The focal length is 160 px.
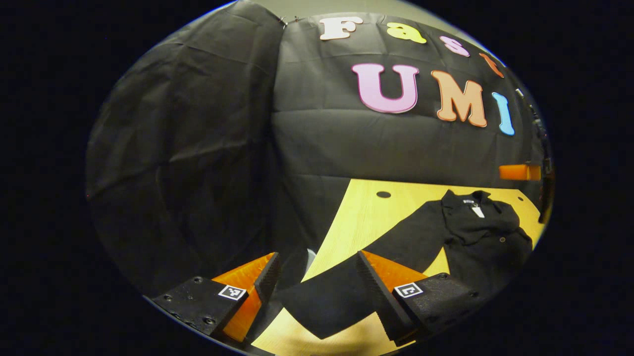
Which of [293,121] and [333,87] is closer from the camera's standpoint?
[333,87]

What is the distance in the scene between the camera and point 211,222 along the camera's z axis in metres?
0.35

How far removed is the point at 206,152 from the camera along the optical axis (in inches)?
13.06

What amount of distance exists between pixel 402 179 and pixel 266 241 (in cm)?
70.8

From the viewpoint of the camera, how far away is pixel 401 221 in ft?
1.15

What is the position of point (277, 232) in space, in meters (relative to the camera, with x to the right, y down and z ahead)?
(-0.207, 0.310, 0.759)

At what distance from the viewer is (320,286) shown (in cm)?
19.7

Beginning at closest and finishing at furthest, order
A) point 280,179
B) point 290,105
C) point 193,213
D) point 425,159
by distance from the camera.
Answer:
1. point 193,213
2. point 425,159
3. point 290,105
4. point 280,179

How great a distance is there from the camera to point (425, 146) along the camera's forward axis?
0.56 m

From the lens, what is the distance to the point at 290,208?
34.71 inches

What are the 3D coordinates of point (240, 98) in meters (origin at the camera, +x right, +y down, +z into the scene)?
(-0.262, -0.322, 0.425)

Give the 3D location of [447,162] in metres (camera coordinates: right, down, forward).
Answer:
(0.618, -0.095, 0.546)

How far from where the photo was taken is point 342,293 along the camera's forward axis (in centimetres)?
17.7

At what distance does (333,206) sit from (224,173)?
1.894 feet

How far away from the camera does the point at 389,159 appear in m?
0.65

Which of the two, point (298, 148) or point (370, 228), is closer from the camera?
point (370, 228)

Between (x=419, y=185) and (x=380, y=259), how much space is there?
62.6cm

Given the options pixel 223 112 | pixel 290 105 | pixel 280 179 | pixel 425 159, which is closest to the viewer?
pixel 223 112

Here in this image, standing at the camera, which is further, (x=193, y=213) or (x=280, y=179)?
(x=280, y=179)

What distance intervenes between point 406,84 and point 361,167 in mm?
509

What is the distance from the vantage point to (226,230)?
40.8 centimetres

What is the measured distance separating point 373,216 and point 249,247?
0.47 m

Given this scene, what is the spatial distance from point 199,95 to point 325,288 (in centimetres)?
55.4
